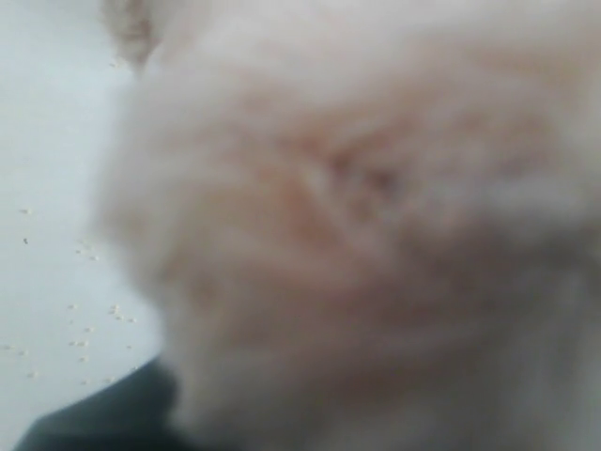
In this image, the depth of the spot at pixel (69, 119) is roughly 0.220 metres.
In this image, the depth of the spot at pixel (40, 197) is roughly 0.208 metres.
In this image, the depth of the spot at pixel (13, 89) is roughly 0.205 metres.
